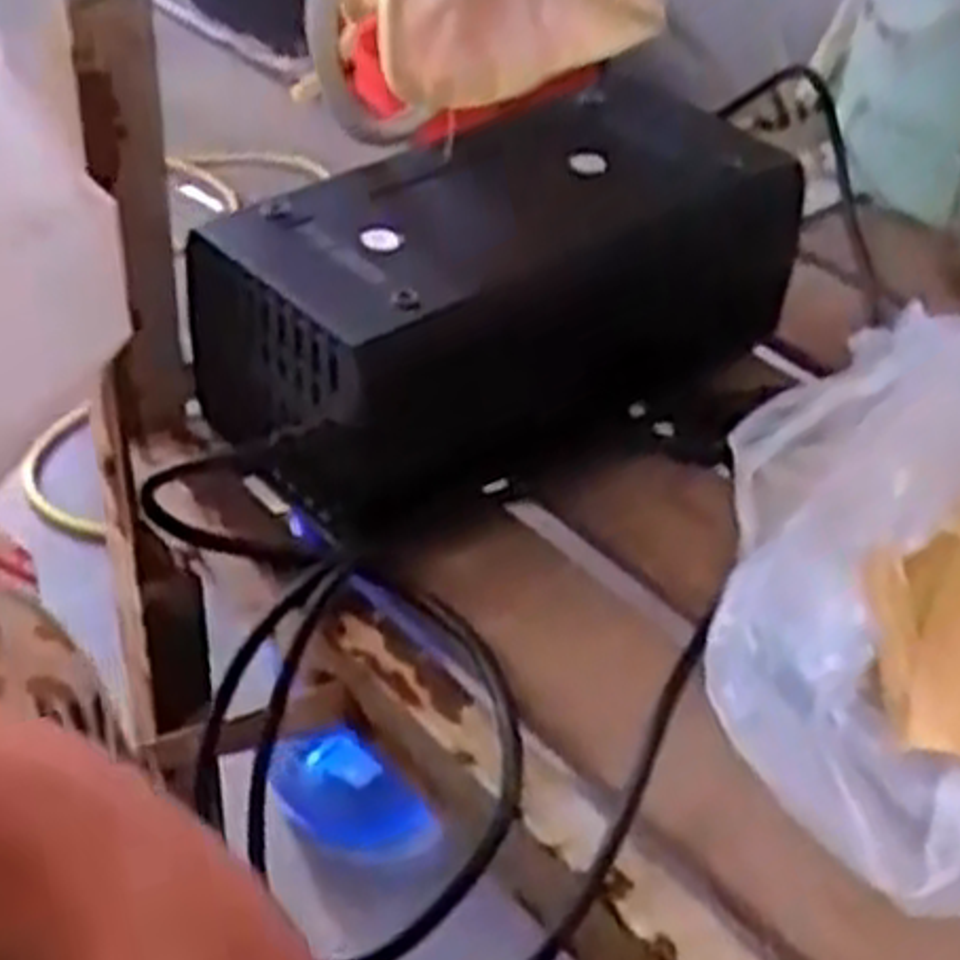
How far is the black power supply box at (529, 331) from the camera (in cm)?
55.6
